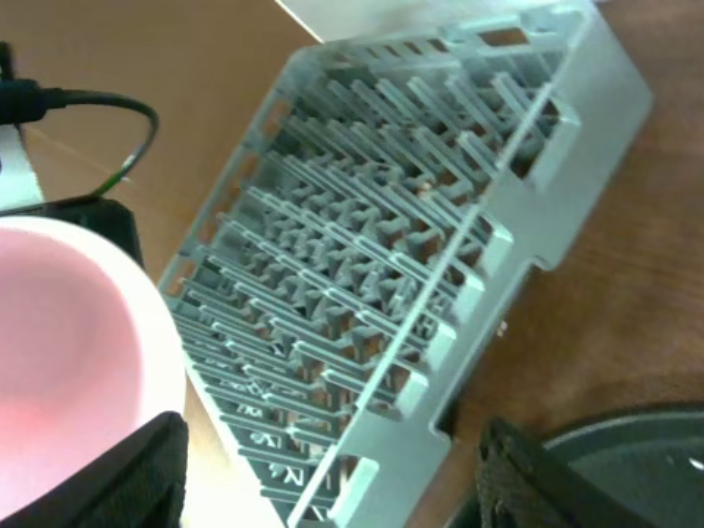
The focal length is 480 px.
**Question:** What's the depth to the spot at (203, 254)?
**Answer:** 0.710 metres

**Question:** What's the camera's distance to the spot at (191, 355)?
**Answer:** 0.595 metres

**Question:** The spot at (299, 203) vs the spot at (427, 449): how much deeper into the scene is the first?
**Answer:** 0.324 metres

**Question:** More than 1.2 metres between the camera and the spot at (390, 141)?
**Answer:** No

**Question:** Depth reading at the spot at (392, 401)?
**Answer:** 0.345 metres

**Question:** How far are the spot at (203, 254) and the spot at (392, 401) from each other?
**Answer:** 0.459 metres

**Question:** Report the depth value at the spot at (367, 179).
**Answer:** 0.554 metres

